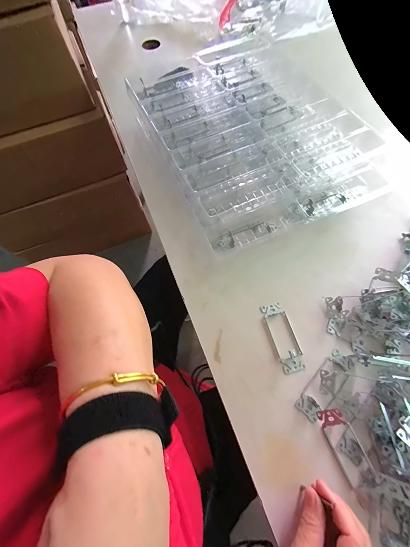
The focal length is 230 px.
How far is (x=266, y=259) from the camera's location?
0.396 metres

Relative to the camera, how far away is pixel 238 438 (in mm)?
306

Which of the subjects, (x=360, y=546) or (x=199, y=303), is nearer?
(x=360, y=546)

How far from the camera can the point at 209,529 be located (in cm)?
30.2

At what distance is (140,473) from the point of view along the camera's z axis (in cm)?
10.6

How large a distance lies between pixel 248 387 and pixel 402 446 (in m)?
0.187

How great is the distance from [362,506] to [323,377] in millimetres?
142

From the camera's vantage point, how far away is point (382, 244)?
1.337 ft

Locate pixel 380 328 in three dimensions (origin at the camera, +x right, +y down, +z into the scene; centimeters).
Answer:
(26.8, 8.5, 34.5)

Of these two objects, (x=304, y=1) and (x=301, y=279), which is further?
(x=304, y=1)

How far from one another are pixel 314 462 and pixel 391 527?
0.091m

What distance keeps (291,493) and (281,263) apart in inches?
12.43

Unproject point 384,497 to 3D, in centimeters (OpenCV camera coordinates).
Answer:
(20.9, 26.1, 26.3)

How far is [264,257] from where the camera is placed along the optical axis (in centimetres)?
39.6

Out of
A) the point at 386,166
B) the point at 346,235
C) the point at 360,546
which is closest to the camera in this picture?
the point at 360,546

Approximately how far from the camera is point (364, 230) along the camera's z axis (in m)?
0.412

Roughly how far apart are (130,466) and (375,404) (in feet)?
1.128

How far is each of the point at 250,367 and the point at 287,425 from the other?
0.088 metres

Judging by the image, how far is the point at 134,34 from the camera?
730mm

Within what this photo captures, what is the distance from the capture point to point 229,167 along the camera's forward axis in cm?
40.3

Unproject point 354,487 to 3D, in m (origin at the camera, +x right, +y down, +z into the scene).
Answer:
(0.186, 0.265, 0.280)

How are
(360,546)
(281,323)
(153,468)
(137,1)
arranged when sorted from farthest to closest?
(137,1) > (281,323) > (360,546) > (153,468)
